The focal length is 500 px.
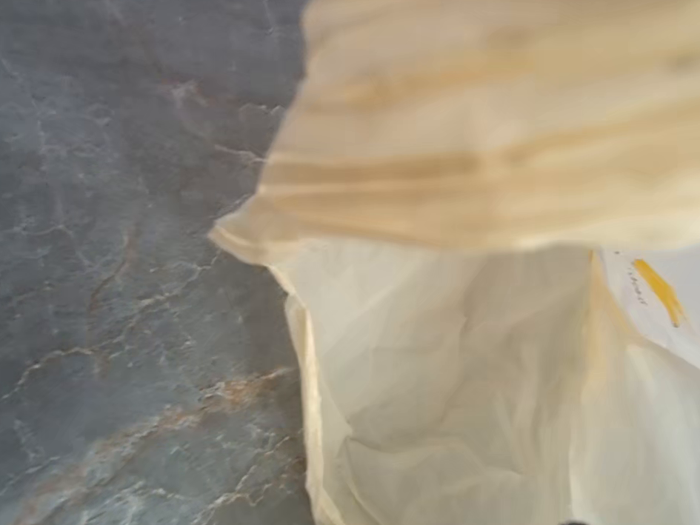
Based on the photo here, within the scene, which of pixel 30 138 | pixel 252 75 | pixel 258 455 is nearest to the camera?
pixel 30 138

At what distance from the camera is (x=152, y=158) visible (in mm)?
168

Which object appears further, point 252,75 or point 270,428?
point 252,75

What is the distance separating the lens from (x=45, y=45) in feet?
0.49

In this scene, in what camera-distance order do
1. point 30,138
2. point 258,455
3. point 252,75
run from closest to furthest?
point 30,138 → point 258,455 → point 252,75

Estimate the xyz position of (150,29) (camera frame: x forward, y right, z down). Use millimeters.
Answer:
(176, -69, -76)

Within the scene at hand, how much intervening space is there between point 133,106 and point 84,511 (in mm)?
116

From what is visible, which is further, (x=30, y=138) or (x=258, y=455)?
(x=258, y=455)

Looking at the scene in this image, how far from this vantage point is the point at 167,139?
0.17m

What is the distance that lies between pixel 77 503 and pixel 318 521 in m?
0.09

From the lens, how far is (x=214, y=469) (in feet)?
0.54

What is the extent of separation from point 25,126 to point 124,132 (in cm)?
2.8

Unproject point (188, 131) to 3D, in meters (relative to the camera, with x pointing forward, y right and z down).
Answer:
(0.180, -0.057, -0.044)

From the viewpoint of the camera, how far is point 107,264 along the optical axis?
0.495 feet

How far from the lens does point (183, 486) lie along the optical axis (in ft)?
0.51

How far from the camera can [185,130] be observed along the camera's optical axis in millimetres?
179

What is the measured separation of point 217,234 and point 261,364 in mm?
48

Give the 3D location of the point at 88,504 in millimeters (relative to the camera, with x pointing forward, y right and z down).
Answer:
(136, -71, 62)

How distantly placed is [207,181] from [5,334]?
3.10 inches

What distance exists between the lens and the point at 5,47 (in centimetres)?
14.1

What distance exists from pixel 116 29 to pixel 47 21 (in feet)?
0.07

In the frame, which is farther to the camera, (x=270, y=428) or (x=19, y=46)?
(x=270, y=428)

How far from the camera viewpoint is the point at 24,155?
5.50 inches
